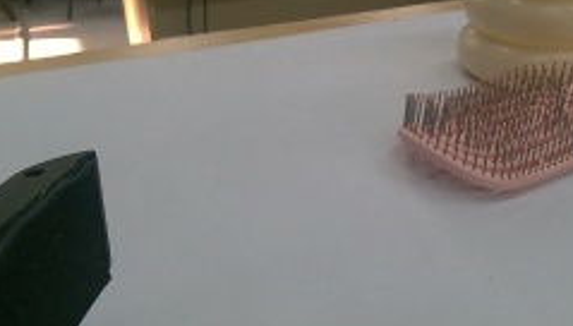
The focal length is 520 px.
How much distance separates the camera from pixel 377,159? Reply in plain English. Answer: Looking through the camera, pixel 377,159 is about 28.3 cm away.
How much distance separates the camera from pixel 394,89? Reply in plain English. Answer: Looking through the camera, pixel 394,89 is about 36.3 cm away.
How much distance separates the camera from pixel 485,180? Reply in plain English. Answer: Looking through the camera, pixel 485,180 is about 24.9 cm away.
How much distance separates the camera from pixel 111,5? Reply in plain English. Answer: Looking through the camera, pixel 111,5 is about 321.6 cm away.
